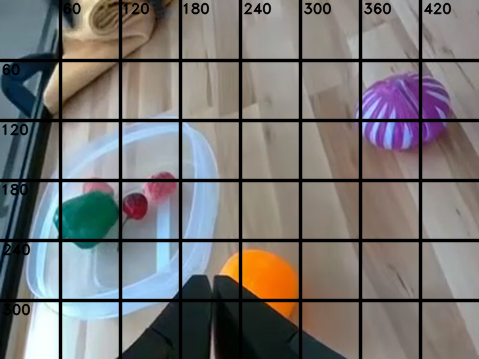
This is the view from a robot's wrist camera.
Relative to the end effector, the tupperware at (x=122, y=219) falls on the left.
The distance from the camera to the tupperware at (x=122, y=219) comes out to 392 mm.
